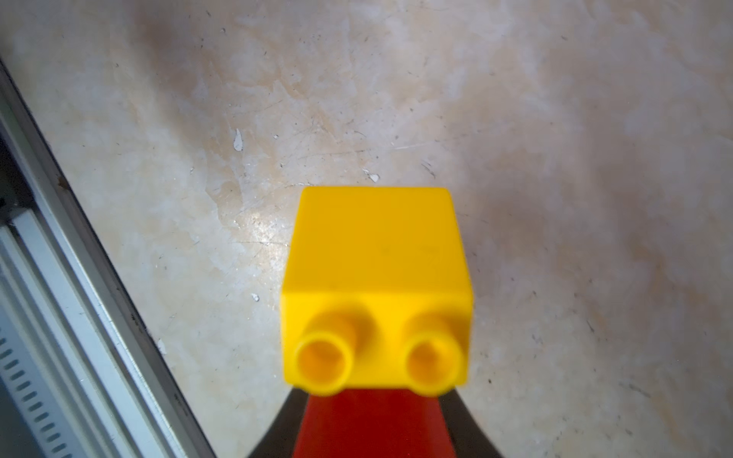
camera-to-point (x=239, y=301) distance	23.0 centimeters
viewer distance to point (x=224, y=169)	22.3 centimeters
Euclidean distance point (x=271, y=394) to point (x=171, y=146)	22.4 centimeters
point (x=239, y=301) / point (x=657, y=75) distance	37.9 centimeters
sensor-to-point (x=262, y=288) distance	22.8 centimeters
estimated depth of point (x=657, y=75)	19.5 centimeters
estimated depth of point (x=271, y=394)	23.4 centimeters
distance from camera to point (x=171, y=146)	22.5 centimeters
